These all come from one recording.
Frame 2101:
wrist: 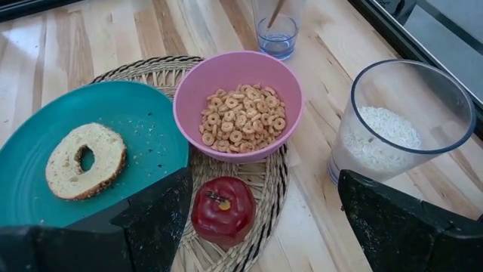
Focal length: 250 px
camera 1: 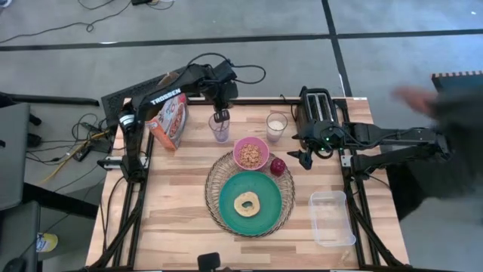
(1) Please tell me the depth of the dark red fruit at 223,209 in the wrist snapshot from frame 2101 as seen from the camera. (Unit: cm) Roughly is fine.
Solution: 23
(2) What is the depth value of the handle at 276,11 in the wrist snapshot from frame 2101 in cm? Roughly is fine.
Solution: 33
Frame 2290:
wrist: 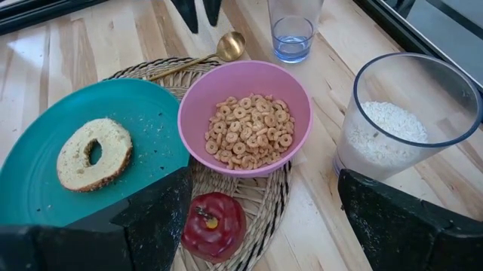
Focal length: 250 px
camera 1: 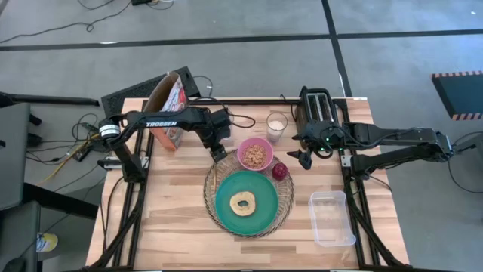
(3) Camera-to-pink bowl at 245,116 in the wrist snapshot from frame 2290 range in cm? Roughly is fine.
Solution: 32
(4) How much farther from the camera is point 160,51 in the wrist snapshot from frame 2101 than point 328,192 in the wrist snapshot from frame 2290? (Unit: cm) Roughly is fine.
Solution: 15
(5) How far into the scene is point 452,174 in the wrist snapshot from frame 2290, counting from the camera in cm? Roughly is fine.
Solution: 30
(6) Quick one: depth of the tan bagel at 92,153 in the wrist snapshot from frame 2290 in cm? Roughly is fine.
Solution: 34
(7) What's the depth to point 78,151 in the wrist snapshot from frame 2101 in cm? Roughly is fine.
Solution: 32
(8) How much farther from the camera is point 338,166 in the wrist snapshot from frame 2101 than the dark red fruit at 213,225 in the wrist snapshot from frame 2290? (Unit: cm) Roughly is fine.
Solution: 5
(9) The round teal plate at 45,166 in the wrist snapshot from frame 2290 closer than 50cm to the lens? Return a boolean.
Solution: true
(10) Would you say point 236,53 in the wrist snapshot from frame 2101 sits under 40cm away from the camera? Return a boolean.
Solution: true
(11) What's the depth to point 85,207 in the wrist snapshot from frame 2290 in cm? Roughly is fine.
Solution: 31
